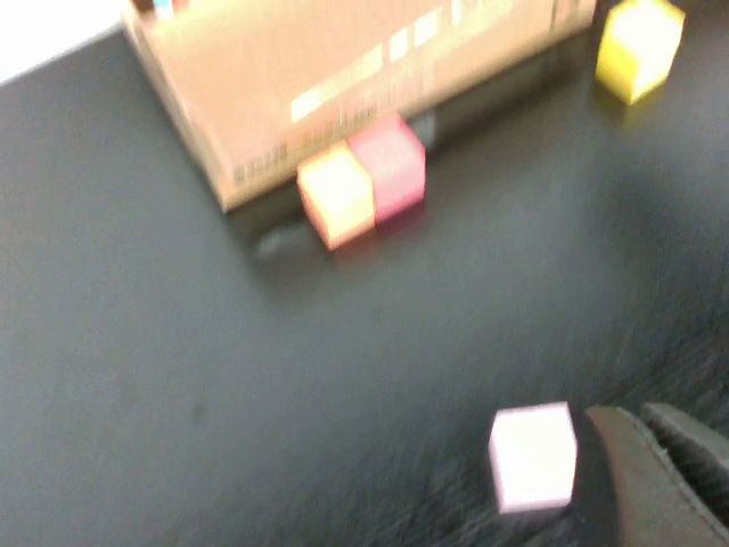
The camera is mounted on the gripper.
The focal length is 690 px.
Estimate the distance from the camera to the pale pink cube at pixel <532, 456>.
about 34.9 centimetres

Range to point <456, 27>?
about 44.9 centimetres

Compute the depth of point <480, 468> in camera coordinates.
about 37.5 centimetres

